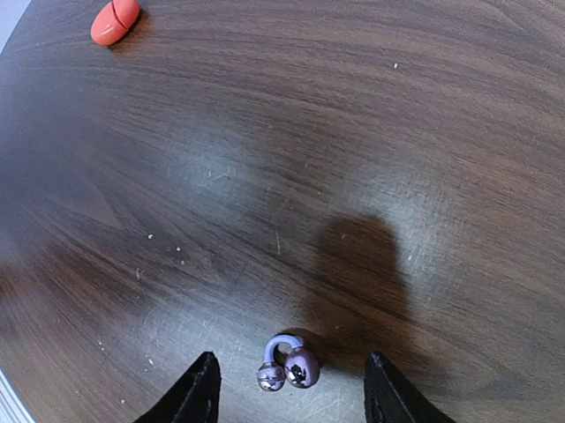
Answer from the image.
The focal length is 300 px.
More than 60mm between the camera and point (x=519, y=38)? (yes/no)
Yes.
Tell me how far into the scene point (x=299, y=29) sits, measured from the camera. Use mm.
152mm.
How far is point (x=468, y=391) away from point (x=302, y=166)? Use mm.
134mm.
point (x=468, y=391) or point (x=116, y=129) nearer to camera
Point (x=468, y=391).
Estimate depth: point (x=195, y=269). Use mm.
149mm.
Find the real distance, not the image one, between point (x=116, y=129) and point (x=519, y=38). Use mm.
265mm.
